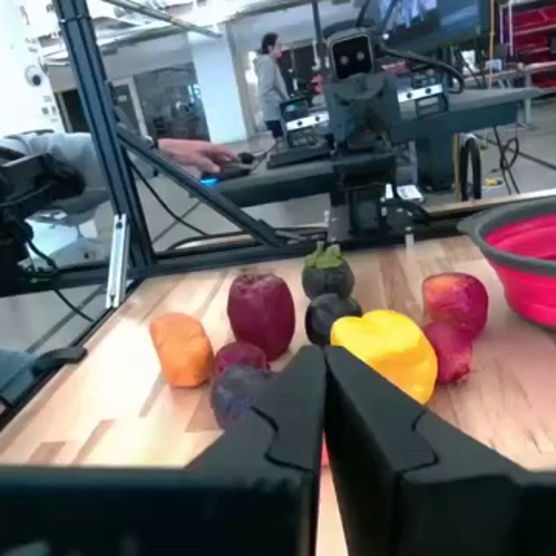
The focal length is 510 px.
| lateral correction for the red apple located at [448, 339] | right |
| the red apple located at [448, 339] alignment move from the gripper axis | right by 121 millimeters, down by 121 millimeters |
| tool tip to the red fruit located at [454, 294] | 357 millimeters |
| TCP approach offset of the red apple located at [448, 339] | 255 millimeters |
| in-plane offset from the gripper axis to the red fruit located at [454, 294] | right by 141 millimeters, down by 106 millimeters |
